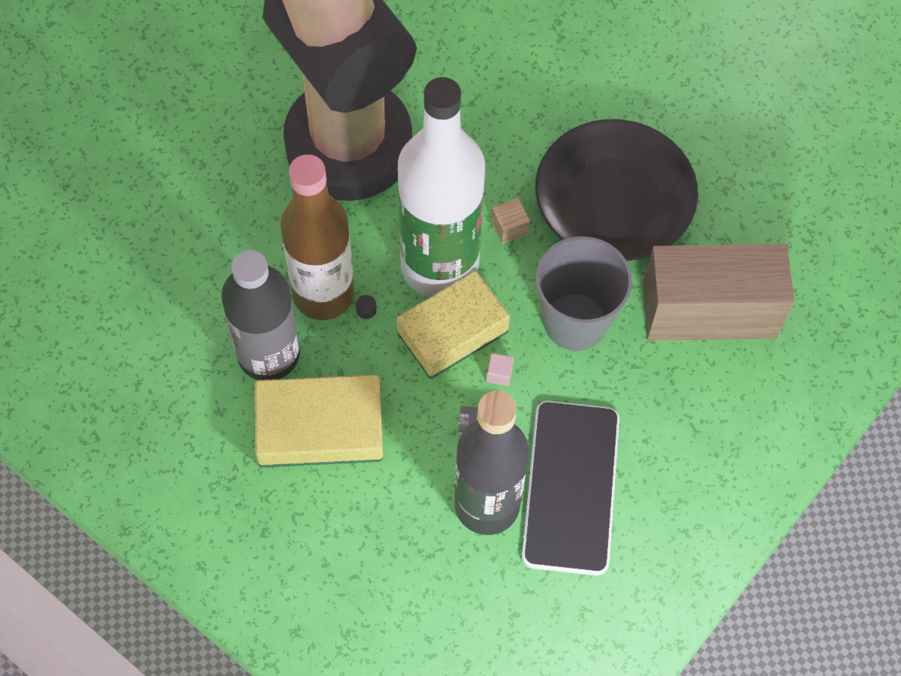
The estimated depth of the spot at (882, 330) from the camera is 1.5 metres.
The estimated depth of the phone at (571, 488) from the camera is 1.5 metres.
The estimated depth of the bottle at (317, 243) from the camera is 1.4 metres.
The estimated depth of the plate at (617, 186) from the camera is 1.6 metres.
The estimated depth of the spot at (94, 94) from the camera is 1.6 metres.
